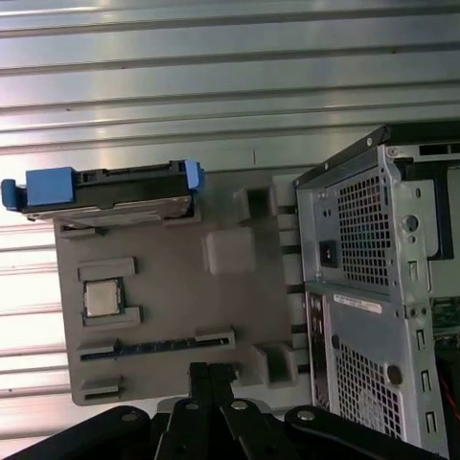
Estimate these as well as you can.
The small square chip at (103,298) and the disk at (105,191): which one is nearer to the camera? the disk
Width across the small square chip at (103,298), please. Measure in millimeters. approx. 34 mm
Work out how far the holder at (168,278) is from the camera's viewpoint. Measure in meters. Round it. approx. 0.37 m
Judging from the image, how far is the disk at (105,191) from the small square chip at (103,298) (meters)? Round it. approx. 0.16 m
